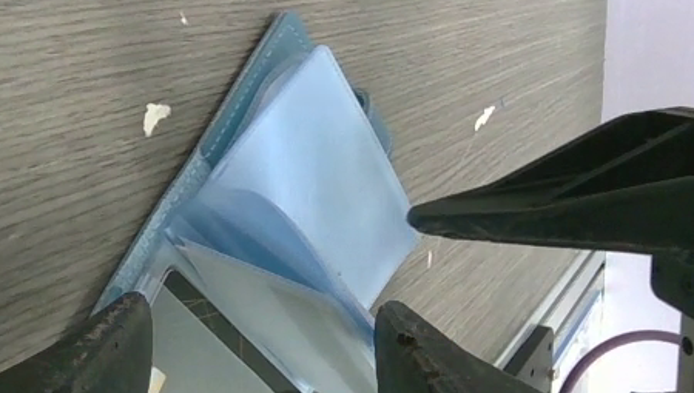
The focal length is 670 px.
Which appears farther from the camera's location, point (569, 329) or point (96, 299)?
point (569, 329)

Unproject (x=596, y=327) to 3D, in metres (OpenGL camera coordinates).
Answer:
(0.241, -0.130, -0.676)

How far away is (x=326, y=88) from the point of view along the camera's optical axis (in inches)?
7.93

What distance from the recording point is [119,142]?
0.157 meters

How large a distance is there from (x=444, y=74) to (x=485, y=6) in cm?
6.0

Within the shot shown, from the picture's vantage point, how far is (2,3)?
0.423 feet

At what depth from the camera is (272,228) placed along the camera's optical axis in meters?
0.163

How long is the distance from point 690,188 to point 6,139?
0.149m

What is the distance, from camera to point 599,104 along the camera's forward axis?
23.45 inches

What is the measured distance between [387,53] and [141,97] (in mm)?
130

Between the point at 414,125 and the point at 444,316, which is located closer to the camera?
the point at 414,125

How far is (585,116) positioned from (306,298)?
1.485 ft

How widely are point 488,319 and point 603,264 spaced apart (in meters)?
0.318

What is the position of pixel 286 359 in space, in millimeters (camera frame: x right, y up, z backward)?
(-19, -49, -197)

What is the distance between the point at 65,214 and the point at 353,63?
133mm

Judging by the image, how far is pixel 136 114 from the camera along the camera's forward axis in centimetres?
16.1

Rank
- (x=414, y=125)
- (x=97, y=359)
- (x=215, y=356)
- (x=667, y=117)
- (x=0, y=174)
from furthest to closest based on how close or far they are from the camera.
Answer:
(x=414, y=125) > (x=667, y=117) > (x=215, y=356) > (x=0, y=174) > (x=97, y=359)

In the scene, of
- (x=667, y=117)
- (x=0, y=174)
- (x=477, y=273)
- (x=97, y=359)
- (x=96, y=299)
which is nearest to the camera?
(x=97, y=359)

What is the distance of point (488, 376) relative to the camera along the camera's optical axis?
9.9 centimetres

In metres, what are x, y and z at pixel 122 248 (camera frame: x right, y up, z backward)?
(-0.056, -0.013, -0.160)

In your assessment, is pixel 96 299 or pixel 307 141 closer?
pixel 96 299

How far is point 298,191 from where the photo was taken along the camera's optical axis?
7.70 inches

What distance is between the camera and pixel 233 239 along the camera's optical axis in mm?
165
